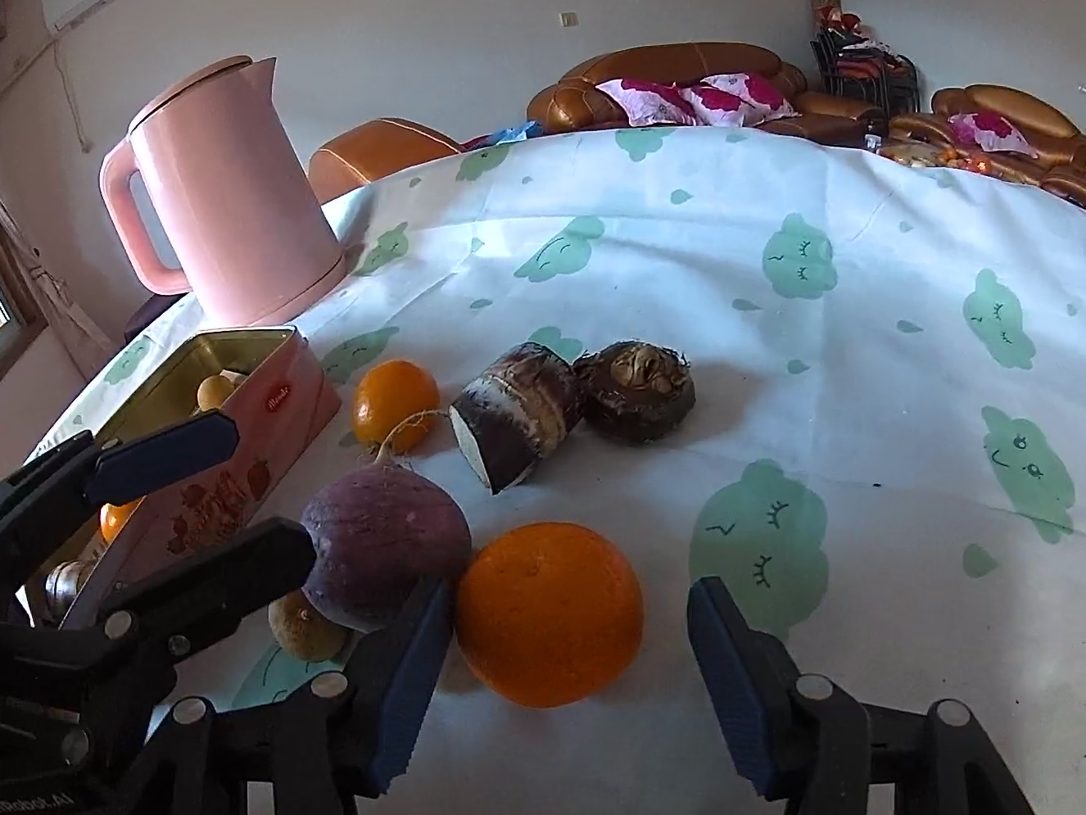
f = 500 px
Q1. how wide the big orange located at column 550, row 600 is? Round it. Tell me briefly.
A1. 0.04 m, roughly.

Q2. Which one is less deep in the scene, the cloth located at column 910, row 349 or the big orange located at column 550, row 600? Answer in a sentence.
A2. The big orange is in front.

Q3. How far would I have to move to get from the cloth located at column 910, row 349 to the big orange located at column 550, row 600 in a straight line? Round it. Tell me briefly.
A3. Somewhere around 0.20 m.

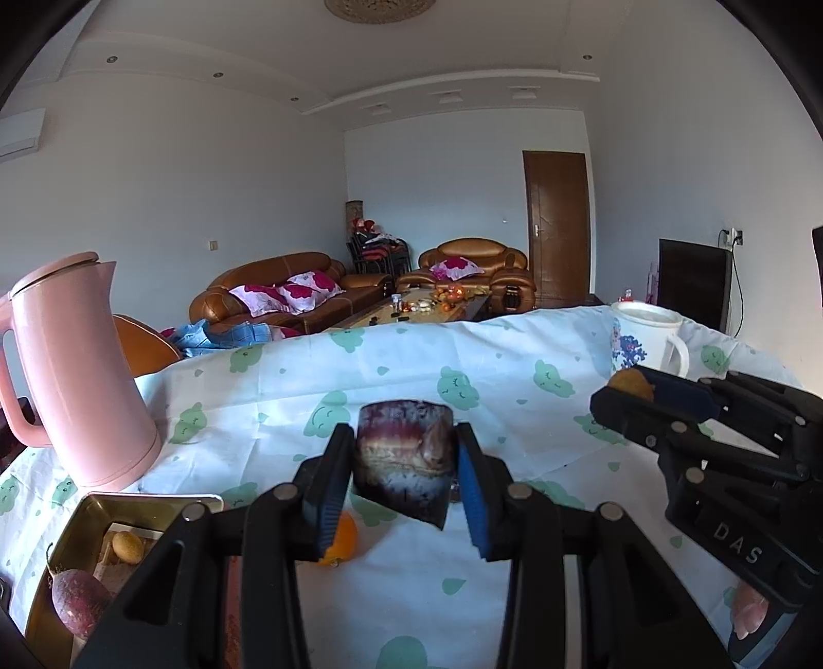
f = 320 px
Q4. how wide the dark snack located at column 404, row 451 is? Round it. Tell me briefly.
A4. 0.03 m, roughly.

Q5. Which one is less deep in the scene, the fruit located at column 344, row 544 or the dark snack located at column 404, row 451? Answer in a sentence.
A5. The dark snack is in front.

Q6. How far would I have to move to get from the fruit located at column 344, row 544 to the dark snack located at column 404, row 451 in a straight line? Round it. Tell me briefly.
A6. Somewhere around 0.11 m.

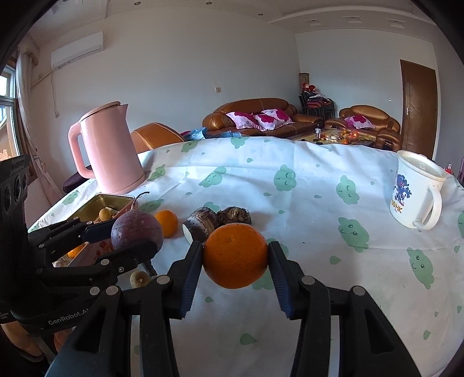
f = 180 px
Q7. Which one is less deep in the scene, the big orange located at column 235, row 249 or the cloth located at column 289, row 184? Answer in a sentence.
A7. The big orange is in front.

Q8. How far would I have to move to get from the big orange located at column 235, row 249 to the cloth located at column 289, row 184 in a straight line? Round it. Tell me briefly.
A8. Somewhere around 0.24 m.

